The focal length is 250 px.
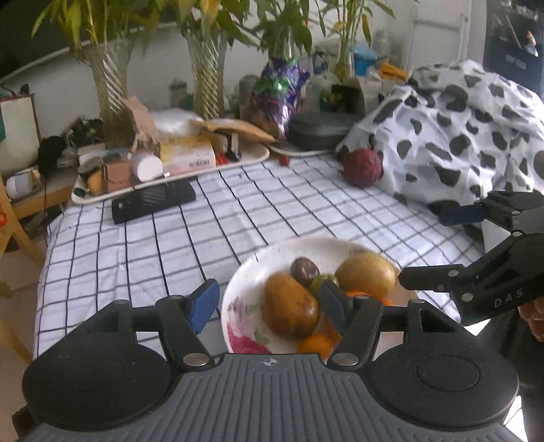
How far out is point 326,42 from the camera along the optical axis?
1.027 metres

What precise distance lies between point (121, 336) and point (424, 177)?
0.523 meters

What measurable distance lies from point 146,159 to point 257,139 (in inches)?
9.79

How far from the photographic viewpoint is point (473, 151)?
17.72 inches

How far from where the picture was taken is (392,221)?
390mm

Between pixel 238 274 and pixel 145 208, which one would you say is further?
pixel 145 208

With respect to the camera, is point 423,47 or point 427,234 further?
point 423,47

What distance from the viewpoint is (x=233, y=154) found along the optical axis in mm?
522

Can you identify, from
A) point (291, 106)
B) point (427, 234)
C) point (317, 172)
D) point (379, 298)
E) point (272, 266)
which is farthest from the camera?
point (291, 106)

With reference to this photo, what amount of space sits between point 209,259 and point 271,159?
12.08 inches

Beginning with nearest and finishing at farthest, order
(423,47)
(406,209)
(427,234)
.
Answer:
(427,234)
(406,209)
(423,47)

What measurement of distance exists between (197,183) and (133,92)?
2.469 feet

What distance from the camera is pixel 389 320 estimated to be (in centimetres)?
8.0

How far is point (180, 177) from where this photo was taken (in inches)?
17.47

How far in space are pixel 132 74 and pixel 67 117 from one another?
0.336 m

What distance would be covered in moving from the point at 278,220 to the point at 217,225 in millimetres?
90

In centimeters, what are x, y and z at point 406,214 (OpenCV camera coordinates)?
(24.6, -2.1, 40.9)

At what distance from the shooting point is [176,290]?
26.9cm

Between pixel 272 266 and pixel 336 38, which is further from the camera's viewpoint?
pixel 336 38

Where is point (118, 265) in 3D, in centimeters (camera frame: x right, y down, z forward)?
(-19.9, 5.1, 28.9)

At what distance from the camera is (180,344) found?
6.7 centimetres

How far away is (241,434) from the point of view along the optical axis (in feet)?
0.120

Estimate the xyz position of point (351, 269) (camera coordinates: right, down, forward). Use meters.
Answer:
(0.082, 0.043, 0.241)
